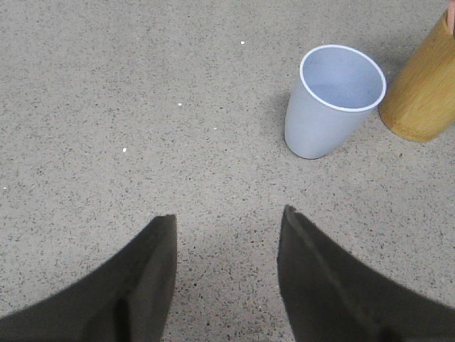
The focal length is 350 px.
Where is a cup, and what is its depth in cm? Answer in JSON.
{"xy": [340, 85], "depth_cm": 36.1}
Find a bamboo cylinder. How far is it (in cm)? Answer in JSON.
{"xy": [417, 106], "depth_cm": 37.6}
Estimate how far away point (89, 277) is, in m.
0.077
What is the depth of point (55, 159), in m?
0.357
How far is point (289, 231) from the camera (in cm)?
10.6
